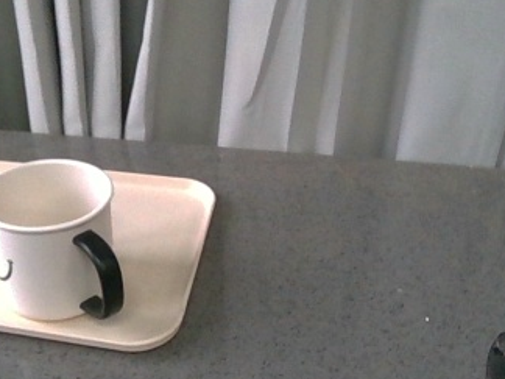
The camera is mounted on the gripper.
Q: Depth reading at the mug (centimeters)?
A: 47.9cm
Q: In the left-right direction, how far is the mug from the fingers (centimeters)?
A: left by 11.5cm
